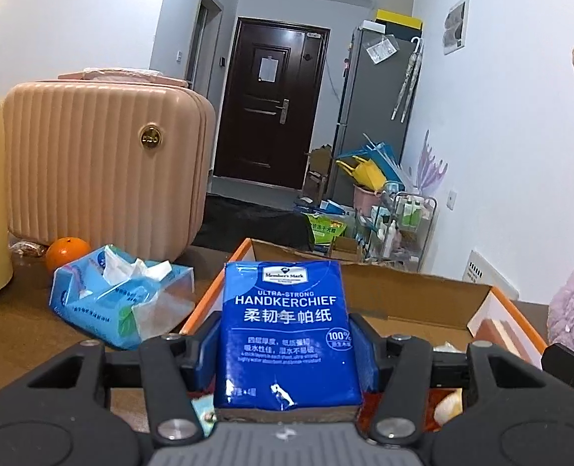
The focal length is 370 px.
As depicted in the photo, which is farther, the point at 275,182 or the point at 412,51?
the point at 275,182

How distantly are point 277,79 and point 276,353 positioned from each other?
4.754 meters

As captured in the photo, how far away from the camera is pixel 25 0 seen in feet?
7.071

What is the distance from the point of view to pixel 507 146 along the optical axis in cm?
126.0

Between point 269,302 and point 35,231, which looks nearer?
point 269,302

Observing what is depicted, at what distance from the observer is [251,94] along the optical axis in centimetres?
452.8

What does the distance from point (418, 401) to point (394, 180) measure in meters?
2.416

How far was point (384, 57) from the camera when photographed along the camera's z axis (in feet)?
8.788

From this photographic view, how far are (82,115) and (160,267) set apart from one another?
219mm

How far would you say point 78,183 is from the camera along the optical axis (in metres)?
0.418

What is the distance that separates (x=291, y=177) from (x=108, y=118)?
4467 millimetres

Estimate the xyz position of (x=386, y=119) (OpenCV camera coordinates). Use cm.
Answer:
(80.2, -91.0, 283.7)

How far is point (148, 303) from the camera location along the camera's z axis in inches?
12.55

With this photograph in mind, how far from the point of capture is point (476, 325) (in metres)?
0.434

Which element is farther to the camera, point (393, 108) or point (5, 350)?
point (393, 108)

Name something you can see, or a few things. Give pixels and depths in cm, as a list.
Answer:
- tissue pack (288, 335): 13.2 cm
- suitcase (100, 166): 41.1 cm

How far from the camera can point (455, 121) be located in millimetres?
1848

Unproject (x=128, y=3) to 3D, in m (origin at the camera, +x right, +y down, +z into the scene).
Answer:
(-1.176, -1.701, 2.204)
